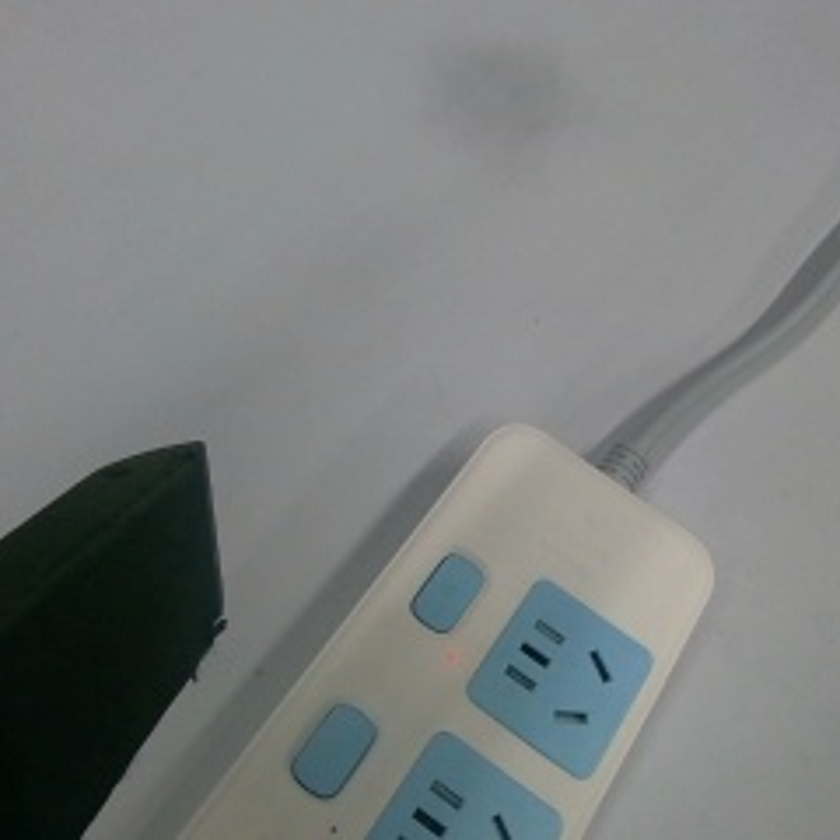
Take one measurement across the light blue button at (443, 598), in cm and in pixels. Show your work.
True size ≈ 1.8 cm
Edge pixels: (424, 625), (470, 563)
Size in the image = √((470 - 424)² + (625 - 563)²) = 77 px
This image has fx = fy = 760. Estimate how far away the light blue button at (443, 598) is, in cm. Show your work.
Distance from the camera = focal length × true size / size in the image = 760 × 1.8 / 77 = 17.8 cm
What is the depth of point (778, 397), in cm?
25.6
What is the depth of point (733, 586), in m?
0.226
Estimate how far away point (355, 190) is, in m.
0.260
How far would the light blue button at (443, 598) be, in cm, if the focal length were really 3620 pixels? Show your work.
Distance from the camera = focal length × true size / size in the image = 3620 × 1.8 / 77 = 84.6 cm
